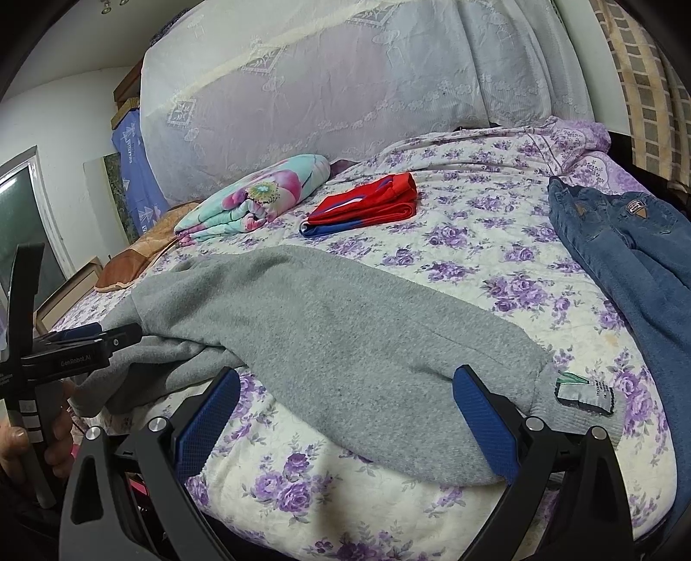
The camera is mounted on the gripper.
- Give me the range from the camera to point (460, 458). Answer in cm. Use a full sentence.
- As far as I can tell, point (460, 458) is 10.7 cm from the camera.
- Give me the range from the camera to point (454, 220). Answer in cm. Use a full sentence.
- As far as I can tell, point (454, 220) is 39.8 cm from the camera.
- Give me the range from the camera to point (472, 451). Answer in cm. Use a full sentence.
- As far as I can tell, point (472, 451) is 10.7 cm from the camera.
